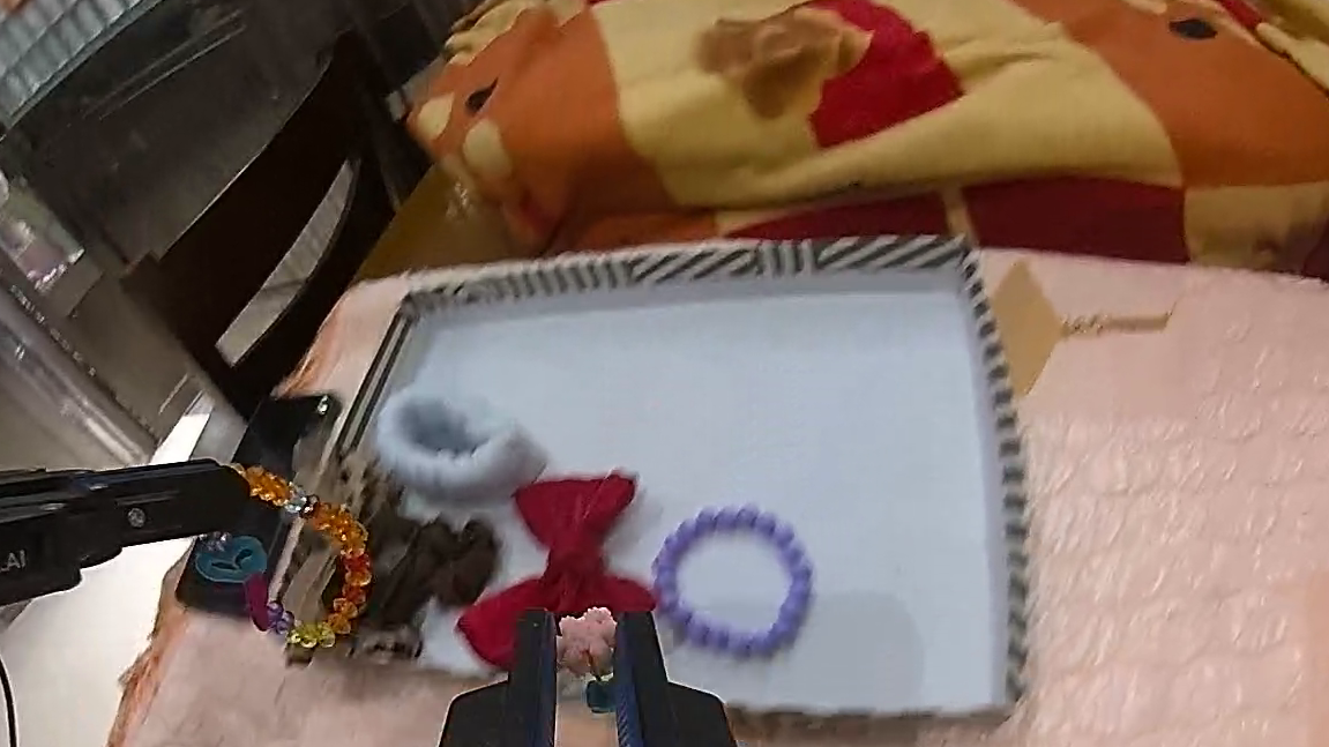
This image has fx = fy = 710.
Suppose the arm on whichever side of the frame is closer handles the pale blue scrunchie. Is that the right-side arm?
no
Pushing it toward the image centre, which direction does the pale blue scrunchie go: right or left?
right
